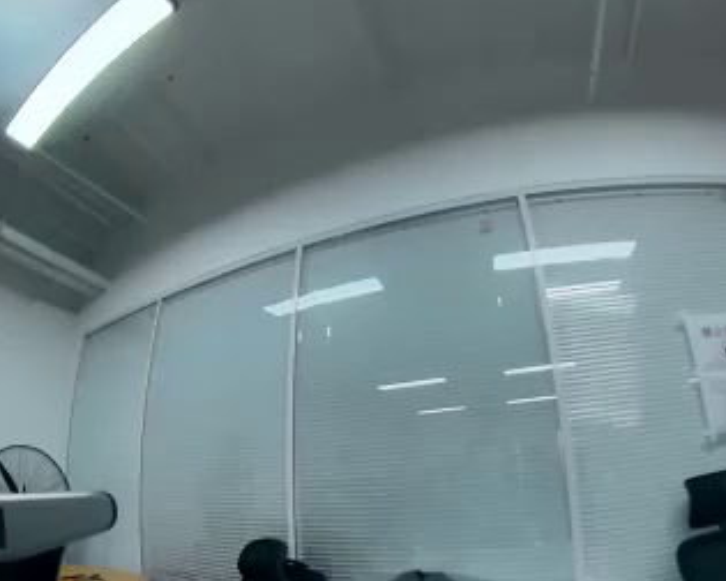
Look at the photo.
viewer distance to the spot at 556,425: 0.99 metres
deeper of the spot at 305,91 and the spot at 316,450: The spot at 305,91
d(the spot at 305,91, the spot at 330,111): 0.23 metres
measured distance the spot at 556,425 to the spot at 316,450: 0.93 metres
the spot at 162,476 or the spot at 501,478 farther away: The spot at 162,476
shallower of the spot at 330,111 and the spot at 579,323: The spot at 579,323
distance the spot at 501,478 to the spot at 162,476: 1.70 metres
